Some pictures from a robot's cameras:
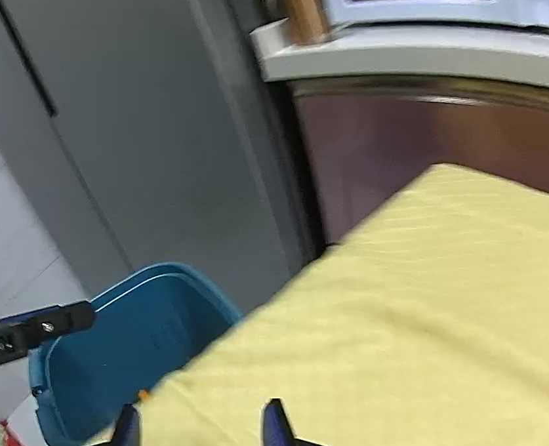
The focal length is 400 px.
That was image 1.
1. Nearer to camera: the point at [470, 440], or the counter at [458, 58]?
point at [470, 440]
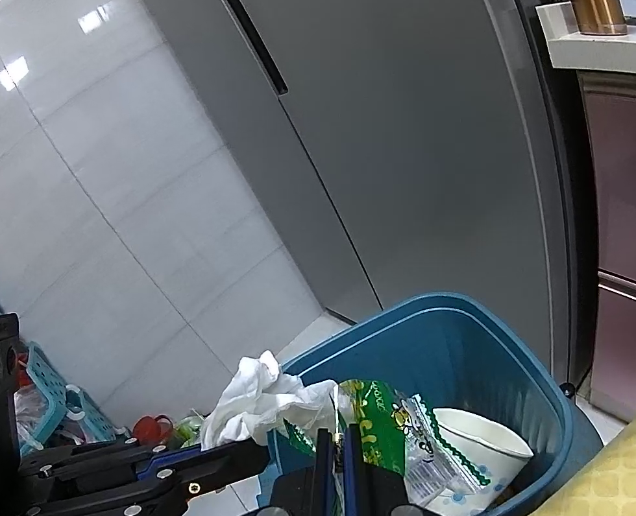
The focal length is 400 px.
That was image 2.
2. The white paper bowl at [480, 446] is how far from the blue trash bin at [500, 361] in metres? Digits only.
0.063
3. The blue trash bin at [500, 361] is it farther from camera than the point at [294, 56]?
No
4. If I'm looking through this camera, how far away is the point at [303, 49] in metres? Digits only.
0.629
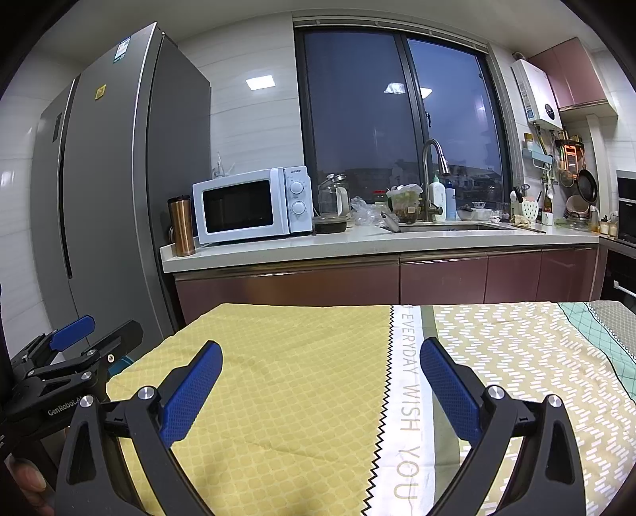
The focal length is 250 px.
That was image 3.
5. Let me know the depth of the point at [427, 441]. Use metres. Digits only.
0.157
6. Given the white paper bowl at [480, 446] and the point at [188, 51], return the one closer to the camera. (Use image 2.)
white paper bowl at [480, 446]
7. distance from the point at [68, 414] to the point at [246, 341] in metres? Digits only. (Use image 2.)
0.673
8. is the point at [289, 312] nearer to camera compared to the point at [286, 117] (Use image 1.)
Yes
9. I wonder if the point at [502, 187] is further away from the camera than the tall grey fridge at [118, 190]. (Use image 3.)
Yes
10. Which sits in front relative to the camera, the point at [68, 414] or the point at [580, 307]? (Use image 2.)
point at [580, 307]
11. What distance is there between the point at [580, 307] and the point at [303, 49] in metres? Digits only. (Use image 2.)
0.675
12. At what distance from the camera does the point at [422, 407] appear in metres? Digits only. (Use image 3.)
0.200
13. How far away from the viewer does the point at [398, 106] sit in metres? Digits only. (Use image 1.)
0.551
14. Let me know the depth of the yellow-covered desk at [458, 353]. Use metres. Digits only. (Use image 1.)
0.191
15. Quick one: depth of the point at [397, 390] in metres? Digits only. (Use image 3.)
0.230
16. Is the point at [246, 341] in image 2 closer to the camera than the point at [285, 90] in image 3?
No
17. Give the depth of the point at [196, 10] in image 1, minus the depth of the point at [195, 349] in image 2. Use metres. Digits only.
-0.766
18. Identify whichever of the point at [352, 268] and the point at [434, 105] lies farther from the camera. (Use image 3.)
point at [434, 105]
